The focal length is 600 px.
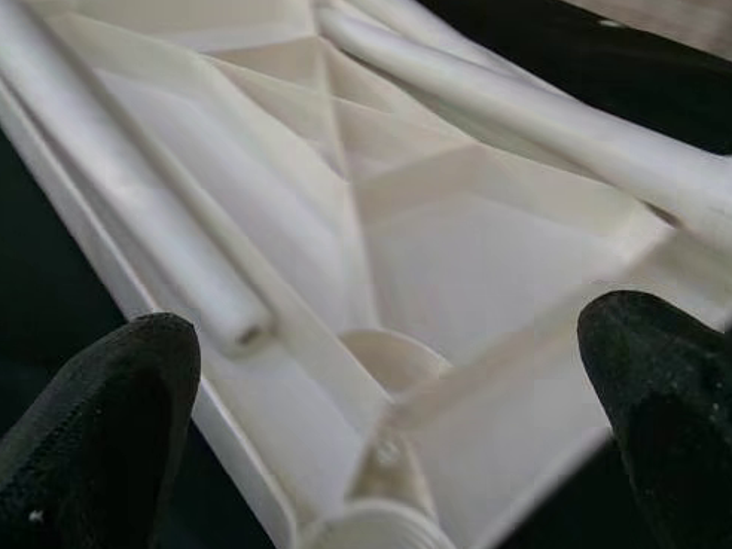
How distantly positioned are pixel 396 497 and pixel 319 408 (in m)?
0.041

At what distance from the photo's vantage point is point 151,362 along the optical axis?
79 mm

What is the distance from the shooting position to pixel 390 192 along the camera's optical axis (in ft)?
0.964

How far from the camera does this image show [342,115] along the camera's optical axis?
338 mm

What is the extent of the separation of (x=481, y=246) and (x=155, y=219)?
0.515ft

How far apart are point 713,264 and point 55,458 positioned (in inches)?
13.04

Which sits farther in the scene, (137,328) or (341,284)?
(341,284)

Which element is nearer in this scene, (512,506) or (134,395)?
(134,395)

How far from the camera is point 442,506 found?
190 millimetres

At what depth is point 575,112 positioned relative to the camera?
14.33 inches

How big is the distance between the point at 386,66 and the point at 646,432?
376 mm

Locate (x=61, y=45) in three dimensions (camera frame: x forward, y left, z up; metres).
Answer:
(0.323, 0.173, 0.131)

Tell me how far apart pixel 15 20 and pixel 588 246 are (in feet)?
1.120

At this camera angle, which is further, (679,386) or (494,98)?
(494,98)

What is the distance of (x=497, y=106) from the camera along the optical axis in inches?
14.68

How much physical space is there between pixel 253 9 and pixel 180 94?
15.0 cm

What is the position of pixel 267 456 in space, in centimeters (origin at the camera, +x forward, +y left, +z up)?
(19.5, 3.3, -6.0)

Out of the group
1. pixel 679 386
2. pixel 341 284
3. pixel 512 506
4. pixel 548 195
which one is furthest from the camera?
pixel 548 195

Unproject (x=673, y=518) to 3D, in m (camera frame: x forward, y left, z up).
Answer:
(0.078, -0.039, -0.031)

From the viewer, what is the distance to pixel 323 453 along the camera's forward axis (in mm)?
199

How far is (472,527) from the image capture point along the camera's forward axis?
0.608ft

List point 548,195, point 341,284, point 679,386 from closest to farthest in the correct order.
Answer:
point 679,386, point 341,284, point 548,195

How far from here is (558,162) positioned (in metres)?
0.355
